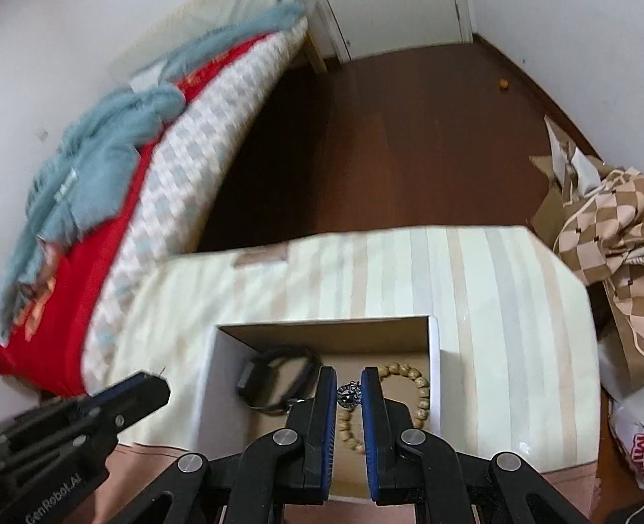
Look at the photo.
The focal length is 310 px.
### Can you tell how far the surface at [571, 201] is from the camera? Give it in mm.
500 millimetres

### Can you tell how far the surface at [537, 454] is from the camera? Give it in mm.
157 millimetres

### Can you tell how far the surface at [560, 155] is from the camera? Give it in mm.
528 millimetres

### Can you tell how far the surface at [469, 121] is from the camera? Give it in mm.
1056 millimetres

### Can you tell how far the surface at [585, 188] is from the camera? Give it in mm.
500 millimetres

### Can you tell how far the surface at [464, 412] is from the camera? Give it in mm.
202 millimetres

